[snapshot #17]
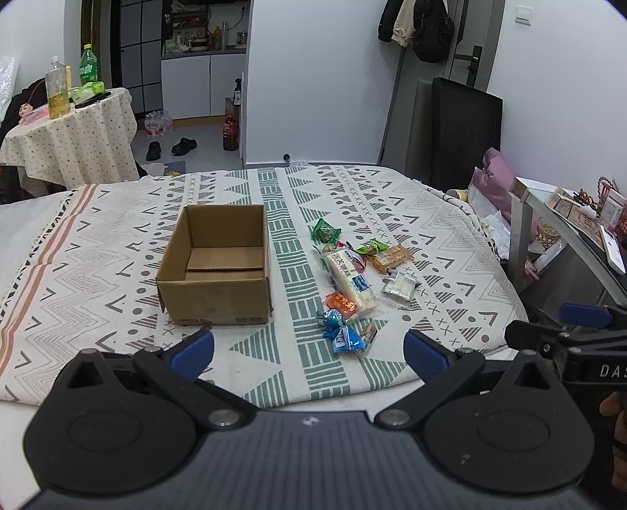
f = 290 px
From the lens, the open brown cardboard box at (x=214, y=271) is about 50.8cm away.
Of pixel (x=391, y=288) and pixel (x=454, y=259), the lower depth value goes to pixel (x=391, y=288).
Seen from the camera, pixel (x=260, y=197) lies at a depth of 73.3cm.
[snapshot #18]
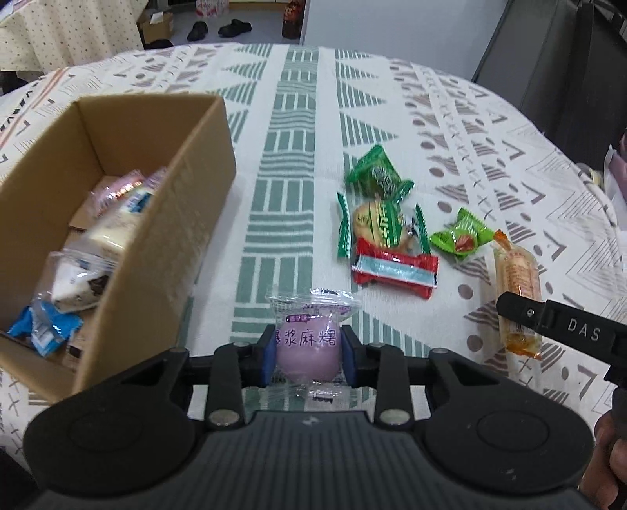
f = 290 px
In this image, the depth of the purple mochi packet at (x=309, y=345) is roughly 12.9cm.
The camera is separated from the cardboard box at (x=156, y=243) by 12.7cm.
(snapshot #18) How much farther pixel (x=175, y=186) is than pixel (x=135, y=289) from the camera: 2.2cm.
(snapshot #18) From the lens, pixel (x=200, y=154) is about 15.5cm away.
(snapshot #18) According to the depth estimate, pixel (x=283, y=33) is 140.3cm from the camera.
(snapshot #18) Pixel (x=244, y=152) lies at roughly 28.2cm from the camera.
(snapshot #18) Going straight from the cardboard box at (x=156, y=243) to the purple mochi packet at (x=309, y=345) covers 8.7cm.
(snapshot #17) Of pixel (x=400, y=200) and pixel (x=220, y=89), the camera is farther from pixel (x=220, y=89).
